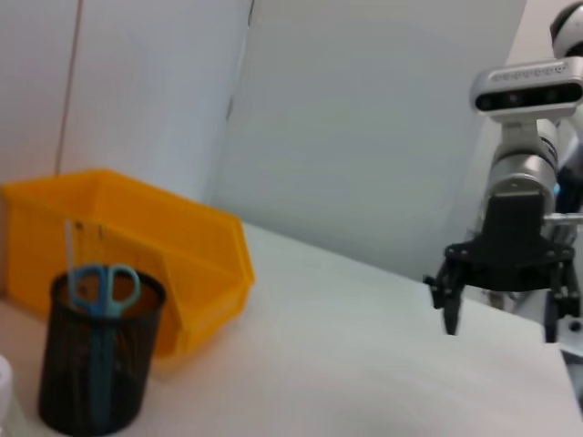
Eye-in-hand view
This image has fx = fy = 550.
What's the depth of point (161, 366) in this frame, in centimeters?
50.9 cm, roughly.
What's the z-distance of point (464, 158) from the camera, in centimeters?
Roughly 85.3 cm from the viewpoint.
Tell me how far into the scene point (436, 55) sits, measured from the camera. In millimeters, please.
Close to 815 mm.
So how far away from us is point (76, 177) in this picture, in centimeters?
About 59.5 cm.
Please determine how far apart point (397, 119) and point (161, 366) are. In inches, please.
Estimated: 21.1 in.
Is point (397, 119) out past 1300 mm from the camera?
Nope
